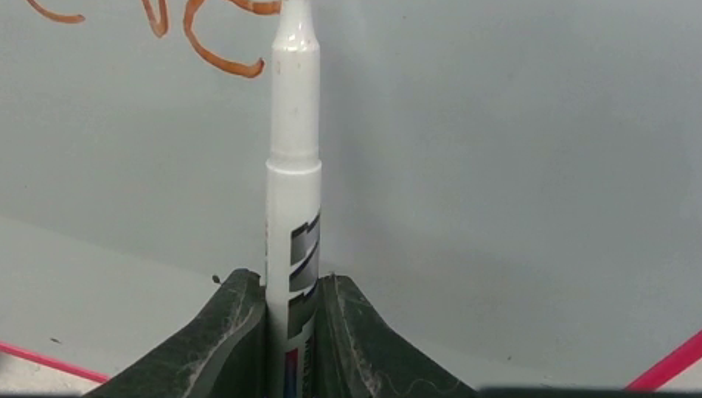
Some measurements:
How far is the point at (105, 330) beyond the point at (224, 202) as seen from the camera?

Looks like 2.6 in.

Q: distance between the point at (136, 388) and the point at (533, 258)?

About 4.1 in apart.

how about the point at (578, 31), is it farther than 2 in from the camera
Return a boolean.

True

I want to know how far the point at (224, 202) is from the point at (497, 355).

I'd say 3.5 in.

